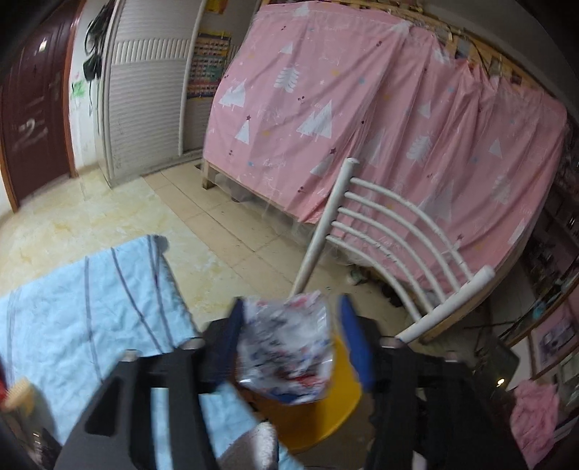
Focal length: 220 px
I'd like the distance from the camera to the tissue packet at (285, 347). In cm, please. about 10.8 centimeters
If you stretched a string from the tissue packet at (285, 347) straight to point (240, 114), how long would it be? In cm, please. about 141.5 centimeters
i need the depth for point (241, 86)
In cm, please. about 110.7 centimeters
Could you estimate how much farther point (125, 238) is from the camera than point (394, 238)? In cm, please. about 70.4 centimeters
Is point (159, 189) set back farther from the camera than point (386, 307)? yes
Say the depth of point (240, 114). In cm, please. about 117.7 centimeters
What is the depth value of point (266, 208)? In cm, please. about 138.5 centimeters
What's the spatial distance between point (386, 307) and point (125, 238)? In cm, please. about 168.8 centimeters
